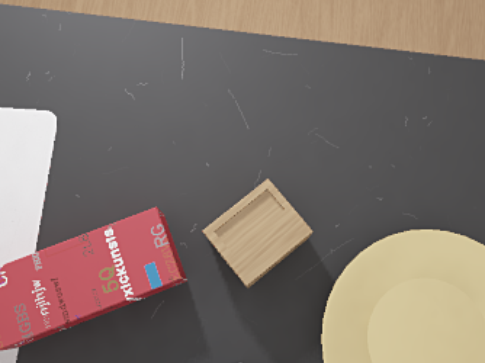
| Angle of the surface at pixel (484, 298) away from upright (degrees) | 64 |
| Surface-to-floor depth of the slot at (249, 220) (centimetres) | 0.3 |
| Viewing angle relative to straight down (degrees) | 15 |
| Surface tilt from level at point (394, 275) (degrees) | 26 |
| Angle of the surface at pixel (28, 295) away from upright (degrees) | 90 |
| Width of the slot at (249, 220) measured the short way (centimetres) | 1.9 |
